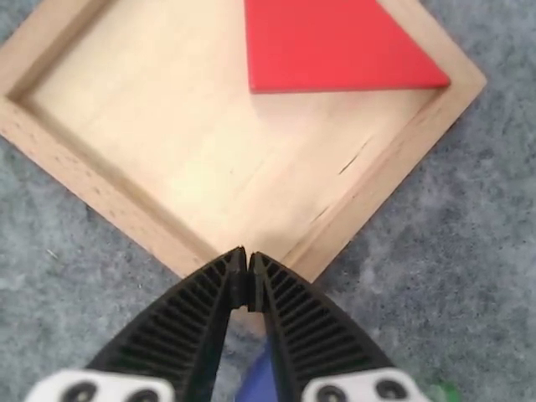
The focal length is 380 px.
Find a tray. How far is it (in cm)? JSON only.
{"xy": [101, 193], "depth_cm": 12.2}
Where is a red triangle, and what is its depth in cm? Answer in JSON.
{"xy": [335, 45], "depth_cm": 12.4}
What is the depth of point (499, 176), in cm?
14.7
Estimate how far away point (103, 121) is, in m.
0.13
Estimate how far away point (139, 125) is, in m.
0.13
